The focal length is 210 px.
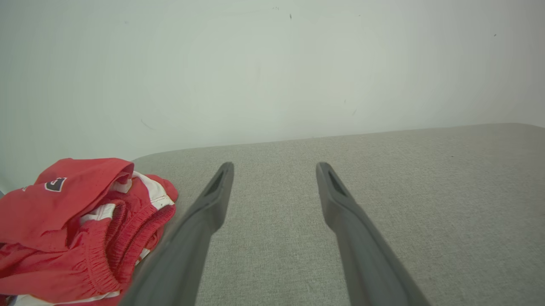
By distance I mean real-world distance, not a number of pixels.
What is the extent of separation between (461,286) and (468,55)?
613 mm

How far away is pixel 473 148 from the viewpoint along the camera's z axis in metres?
0.363

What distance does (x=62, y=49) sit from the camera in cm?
42.6

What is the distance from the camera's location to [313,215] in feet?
0.842

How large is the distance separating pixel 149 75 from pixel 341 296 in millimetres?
561

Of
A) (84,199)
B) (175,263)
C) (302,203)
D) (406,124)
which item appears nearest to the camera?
(175,263)

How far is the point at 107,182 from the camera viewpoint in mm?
205

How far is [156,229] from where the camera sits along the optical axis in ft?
0.771

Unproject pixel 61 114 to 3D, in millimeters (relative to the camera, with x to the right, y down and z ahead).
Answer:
(-532, -120, 495)

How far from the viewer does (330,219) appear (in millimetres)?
84

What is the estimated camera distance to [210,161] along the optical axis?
385 mm

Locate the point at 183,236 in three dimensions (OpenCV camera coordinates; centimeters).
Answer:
(-2.8, 2.4, 6.5)

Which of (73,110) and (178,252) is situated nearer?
(178,252)

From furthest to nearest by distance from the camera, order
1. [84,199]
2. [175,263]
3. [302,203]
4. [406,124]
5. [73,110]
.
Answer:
[406,124] > [73,110] > [302,203] > [84,199] > [175,263]

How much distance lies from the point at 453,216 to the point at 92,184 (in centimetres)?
41.0

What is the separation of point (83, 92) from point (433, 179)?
0.744 metres

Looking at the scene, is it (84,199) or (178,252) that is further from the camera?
(84,199)

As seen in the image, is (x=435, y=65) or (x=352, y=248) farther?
(x=435, y=65)

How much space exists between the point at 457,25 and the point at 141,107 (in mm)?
804

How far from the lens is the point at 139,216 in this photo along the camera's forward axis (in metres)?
0.223

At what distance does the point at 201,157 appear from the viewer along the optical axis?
15.92 inches

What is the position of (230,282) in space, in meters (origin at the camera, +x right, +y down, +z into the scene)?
(-0.040, 0.120, 0.200)

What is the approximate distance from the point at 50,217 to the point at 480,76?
3.007 ft
